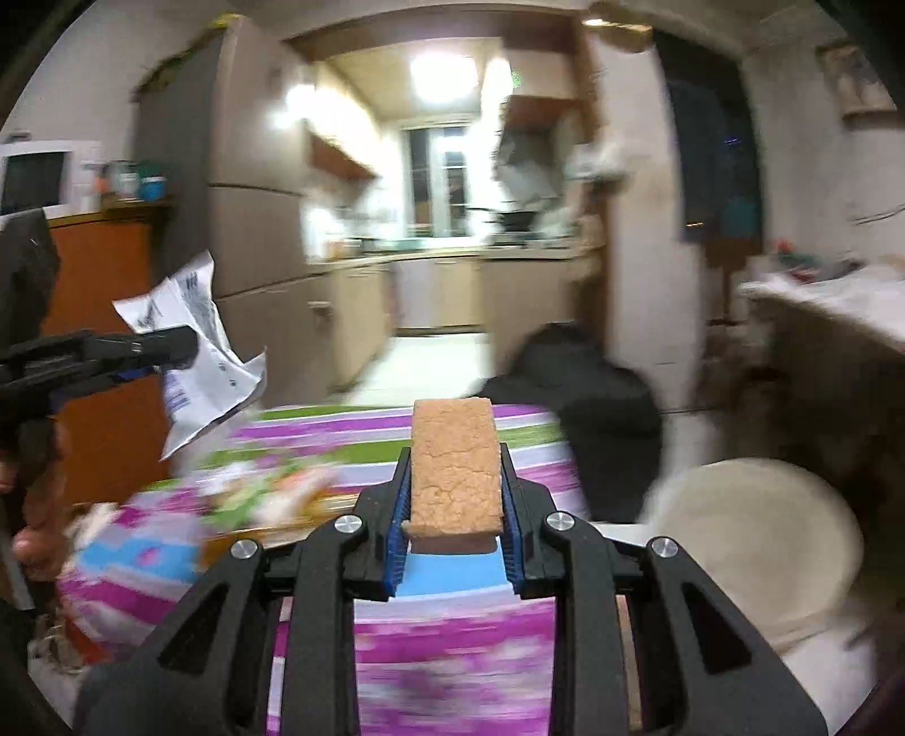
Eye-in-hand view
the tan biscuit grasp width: 1.1 inches
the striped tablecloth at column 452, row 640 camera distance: 9.0 inches
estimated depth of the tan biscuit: 4.1 inches
